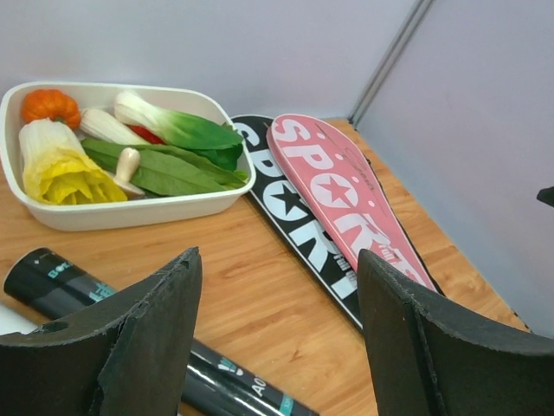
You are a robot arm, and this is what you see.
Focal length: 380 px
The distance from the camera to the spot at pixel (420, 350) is 8 cm.
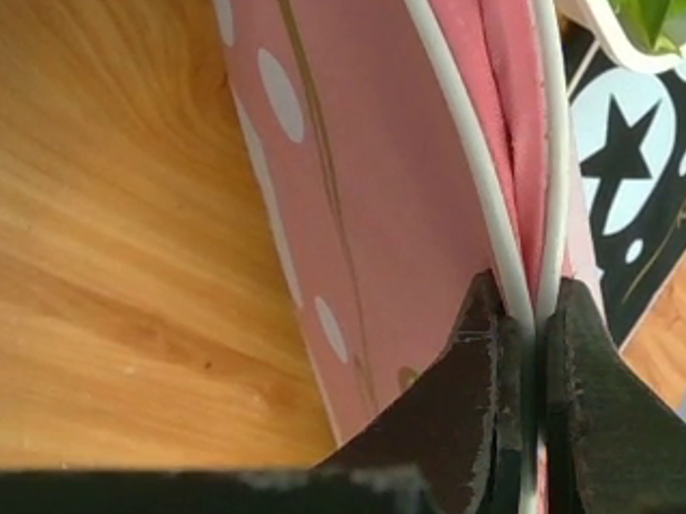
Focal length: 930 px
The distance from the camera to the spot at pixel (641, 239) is 54 cm.
